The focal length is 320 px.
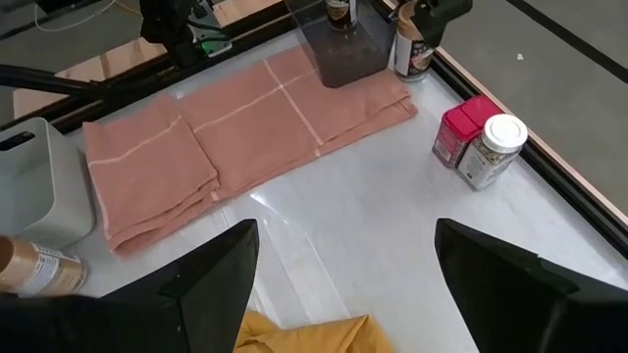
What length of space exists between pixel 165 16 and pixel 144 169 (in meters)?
0.243

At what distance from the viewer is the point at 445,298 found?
0.380 metres

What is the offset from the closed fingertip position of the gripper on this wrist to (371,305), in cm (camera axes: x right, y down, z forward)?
(5.2, 13.6, 27.8)

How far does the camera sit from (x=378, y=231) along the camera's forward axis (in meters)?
0.428

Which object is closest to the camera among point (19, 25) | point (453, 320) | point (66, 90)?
point (453, 320)

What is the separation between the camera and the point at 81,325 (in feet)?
0.123

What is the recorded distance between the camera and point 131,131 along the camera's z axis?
55.2 cm

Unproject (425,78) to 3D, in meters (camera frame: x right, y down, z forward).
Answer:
(0.178, -0.167, 0.537)

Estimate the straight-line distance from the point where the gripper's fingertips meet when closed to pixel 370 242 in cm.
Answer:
32.6

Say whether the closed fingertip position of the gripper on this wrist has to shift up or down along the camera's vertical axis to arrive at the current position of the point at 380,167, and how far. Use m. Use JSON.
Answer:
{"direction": "up", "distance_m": 0.035}

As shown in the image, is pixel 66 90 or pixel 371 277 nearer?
pixel 371 277

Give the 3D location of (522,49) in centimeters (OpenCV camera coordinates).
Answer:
(109.2, -69.4, 170.5)

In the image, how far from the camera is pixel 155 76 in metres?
0.599

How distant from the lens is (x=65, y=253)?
16.79 inches

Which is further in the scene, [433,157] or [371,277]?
[433,157]

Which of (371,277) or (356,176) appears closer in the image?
(371,277)

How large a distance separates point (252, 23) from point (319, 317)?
568 mm

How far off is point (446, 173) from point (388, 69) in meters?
0.215

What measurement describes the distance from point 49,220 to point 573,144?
70.59 inches

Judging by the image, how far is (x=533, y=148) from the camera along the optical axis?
44.9cm

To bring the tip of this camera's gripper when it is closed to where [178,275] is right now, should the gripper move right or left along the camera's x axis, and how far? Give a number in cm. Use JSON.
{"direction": "left", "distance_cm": 4.1}

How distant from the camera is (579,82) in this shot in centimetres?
155.4

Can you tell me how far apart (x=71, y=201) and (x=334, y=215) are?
0.374 metres

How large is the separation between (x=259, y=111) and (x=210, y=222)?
0.204 metres

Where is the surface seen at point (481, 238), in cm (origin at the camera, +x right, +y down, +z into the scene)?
(4.4, 1.7, 8.7)

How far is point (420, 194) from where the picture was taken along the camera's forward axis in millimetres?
445

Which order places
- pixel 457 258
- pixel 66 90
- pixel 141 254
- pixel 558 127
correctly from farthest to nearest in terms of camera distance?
pixel 558 127, pixel 66 90, pixel 141 254, pixel 457 258
